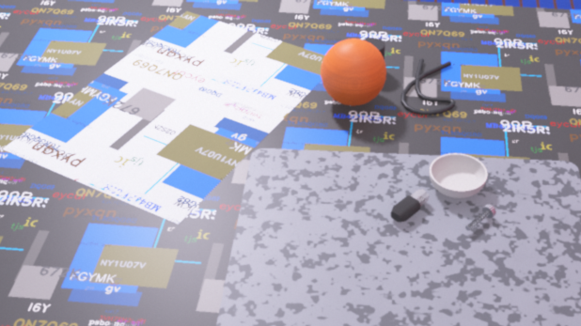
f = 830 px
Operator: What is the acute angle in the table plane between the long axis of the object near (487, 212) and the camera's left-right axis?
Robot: around 43°
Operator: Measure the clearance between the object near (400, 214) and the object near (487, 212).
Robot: around 45 millimeters
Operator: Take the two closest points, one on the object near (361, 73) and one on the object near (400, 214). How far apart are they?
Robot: around 129 millimeters
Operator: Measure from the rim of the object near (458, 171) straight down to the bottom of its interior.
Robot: around 13 millimeters
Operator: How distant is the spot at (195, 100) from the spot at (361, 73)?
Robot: around 179 millimeters
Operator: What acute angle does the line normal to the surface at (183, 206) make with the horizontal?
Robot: around 90°
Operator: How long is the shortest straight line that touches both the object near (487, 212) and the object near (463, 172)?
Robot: around 16 millimeters
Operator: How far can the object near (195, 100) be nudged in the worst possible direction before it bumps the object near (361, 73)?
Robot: around 23 millimeters
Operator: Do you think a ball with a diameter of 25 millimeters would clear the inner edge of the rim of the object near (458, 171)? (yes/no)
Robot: yes
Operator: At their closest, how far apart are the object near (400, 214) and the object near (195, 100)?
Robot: around 159 millimeters
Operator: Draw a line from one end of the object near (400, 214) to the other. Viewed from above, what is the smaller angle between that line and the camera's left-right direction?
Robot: around 45°
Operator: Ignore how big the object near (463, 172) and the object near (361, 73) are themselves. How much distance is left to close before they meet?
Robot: around 105 millimeters
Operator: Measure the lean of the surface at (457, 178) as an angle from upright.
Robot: around 90°
